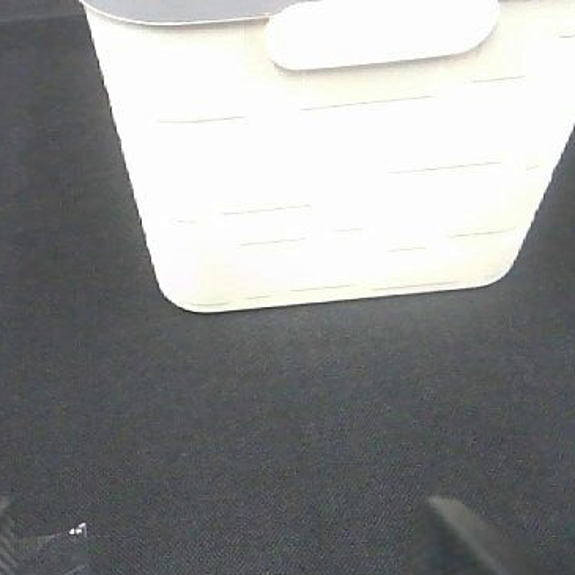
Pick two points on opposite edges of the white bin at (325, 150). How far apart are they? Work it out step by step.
Real size ~ 20.9 cm
Opposite edges: (125, 155), (560, 155)
Size in the image = 560 - 125 = 435 px
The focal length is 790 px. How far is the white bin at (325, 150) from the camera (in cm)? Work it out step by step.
Depth = focal length * real size / size in the image = 790 * 20.9 / 435 = 38.0 cm
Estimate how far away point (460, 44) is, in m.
0.32
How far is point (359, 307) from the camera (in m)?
0.46
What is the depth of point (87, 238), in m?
0.51
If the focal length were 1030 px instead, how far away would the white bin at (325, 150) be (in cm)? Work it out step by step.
Depth = focal length * real size / size in the image = 1030 * 20.9 / 435 = 49.5 cm
